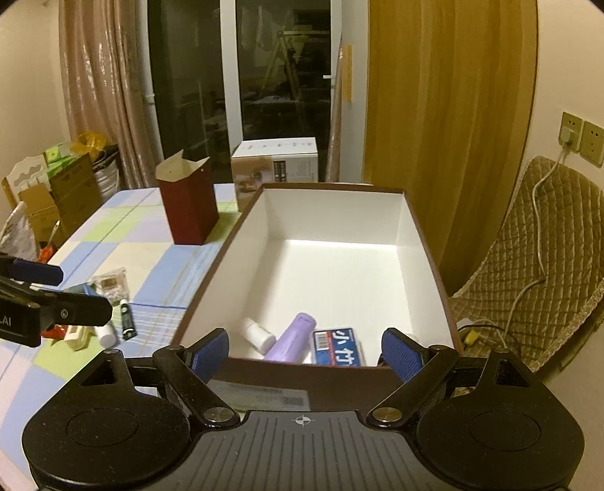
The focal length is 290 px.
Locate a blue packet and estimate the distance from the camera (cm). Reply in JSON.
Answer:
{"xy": [338, 347], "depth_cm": 31.0}

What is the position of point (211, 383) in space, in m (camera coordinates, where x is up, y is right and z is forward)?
(-0.127, -0.084, 0.235)

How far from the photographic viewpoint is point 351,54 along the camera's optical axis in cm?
84.0

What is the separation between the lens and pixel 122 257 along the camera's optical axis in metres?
0.518

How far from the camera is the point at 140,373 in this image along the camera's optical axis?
7.2 centimetres

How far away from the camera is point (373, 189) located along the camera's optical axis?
47.0 cm

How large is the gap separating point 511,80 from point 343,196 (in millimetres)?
631

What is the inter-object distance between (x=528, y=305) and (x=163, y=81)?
89.16 inches

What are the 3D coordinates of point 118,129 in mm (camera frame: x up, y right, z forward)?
(722, -1109, 1393)

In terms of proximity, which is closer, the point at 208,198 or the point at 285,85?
the point at 208,198

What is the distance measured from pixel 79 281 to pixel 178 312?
0.279 m

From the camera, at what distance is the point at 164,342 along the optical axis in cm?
35.3

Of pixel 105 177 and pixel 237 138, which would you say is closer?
pixel 105 177

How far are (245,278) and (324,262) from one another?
144 mm

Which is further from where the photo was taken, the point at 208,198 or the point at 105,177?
the point at 105,177

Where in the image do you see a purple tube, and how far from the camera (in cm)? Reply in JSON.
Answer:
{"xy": [292, 337], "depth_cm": 33.5}

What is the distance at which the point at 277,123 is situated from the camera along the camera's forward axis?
1.798 metres

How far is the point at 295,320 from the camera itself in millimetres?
355

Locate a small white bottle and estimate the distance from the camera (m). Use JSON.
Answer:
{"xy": [259, 335], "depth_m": 0.333}

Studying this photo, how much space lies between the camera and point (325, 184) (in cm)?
47.4
